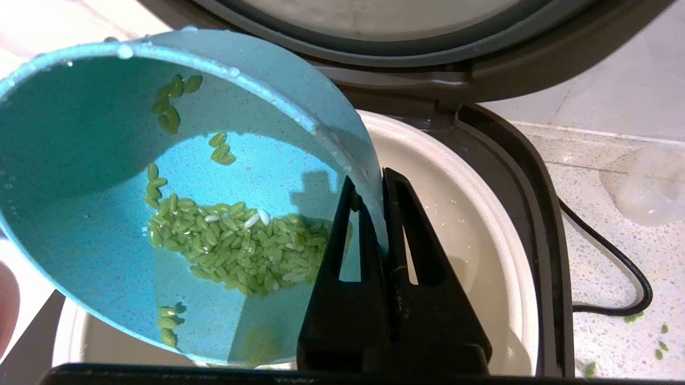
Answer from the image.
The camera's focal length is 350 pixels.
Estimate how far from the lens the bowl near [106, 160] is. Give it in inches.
around 5.7 in
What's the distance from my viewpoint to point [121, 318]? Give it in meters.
around 0.149 m
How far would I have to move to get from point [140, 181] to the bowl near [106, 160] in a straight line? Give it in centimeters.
around 1.9 cm
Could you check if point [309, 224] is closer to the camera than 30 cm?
yes
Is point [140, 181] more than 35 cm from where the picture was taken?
no
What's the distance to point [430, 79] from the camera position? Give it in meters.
around 0.205 m
